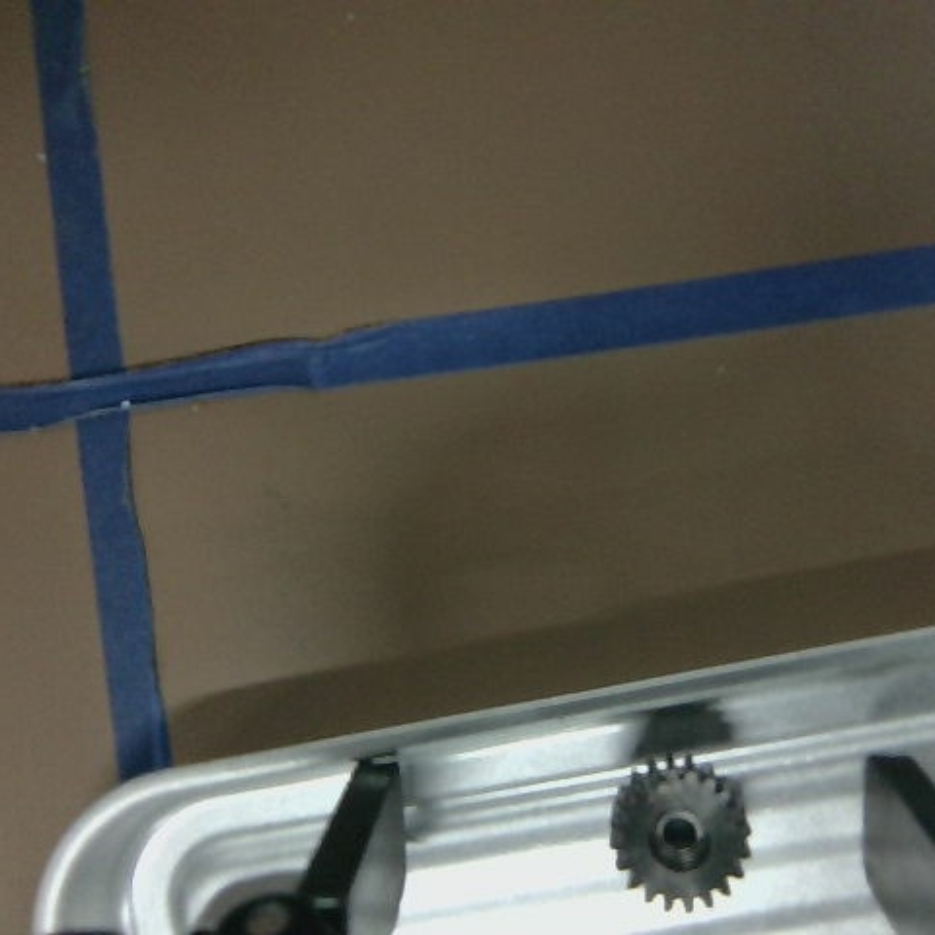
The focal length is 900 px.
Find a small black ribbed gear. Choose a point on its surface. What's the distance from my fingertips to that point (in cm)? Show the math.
Where the fingertips would meet: pixel (629, 800), depth ≈ 16.0 cm
Small black ribbed gear: pixel (680, 832), depth ≈ 14.0 cm
Ahead = object depth − fingertip depth = 14.0 − 16.0 = -2.0 cm
Right of the fingertips ≈ 0.7 cm
Down from the fingertips ≈ -0.2 cm
Straight-line distance = √(ahead² + right² + down²) = √((-2.0)² + 0.7² + (-0.2)²) = 2.1 cm
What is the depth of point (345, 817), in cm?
13.0
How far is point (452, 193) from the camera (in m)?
0.16
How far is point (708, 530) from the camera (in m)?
0.15
